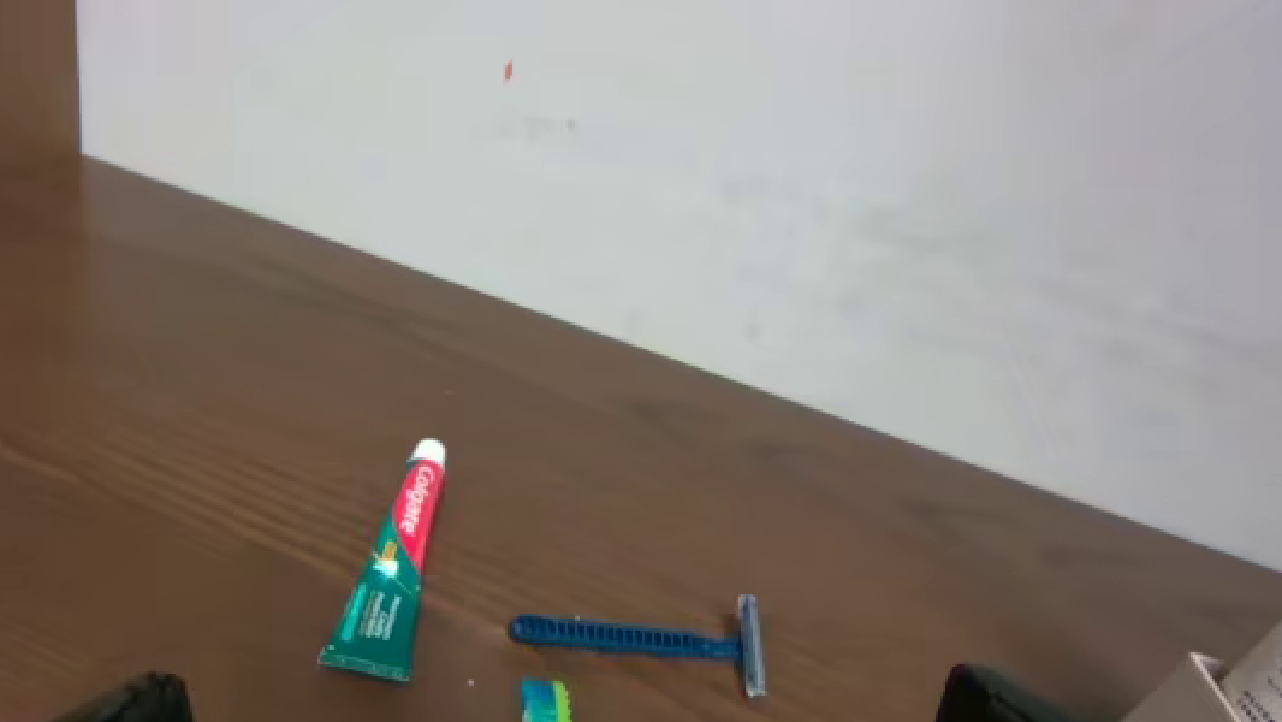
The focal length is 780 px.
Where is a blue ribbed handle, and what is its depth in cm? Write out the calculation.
Position in the image: (576, 634)
Edges: (510, 626), (740, 652)
Apparent size = √((740 − 510)² + (652 − 626)²) = 231 px
Actual size ≈ 10.5 cm
Depth = focal length × actual size ÷ apparent size = 780 × 10.5 ÷ 231 = 35.5 cm
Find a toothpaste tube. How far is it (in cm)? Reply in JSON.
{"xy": [366, 648], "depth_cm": 29.6}
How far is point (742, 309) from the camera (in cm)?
59.1
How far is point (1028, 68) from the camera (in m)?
0.479
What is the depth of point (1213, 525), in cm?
58.3
